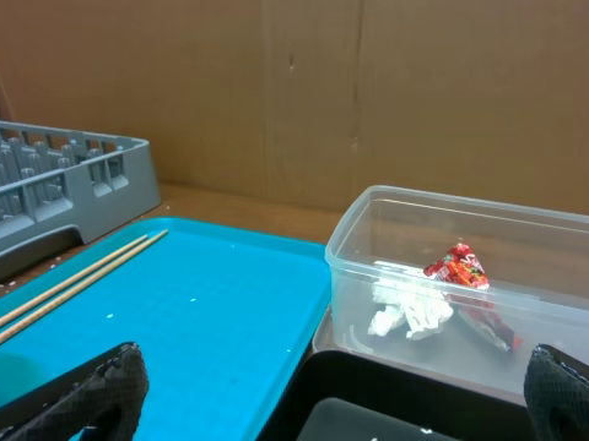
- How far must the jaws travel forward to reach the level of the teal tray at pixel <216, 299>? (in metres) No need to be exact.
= 0.27
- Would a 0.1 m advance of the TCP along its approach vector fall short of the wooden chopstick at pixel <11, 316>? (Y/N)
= Y
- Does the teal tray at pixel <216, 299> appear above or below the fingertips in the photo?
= above
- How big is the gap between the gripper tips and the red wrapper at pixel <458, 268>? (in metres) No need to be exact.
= 0.35
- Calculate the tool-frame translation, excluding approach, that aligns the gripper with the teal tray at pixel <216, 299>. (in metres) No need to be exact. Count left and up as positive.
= +0.13, -0.18
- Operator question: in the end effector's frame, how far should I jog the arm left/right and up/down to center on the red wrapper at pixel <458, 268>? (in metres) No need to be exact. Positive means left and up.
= -0.13, -0.15
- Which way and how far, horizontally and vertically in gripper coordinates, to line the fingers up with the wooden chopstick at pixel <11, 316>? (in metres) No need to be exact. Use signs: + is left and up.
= +0.31, -0.17
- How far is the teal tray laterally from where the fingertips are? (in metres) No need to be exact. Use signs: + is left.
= +0.13
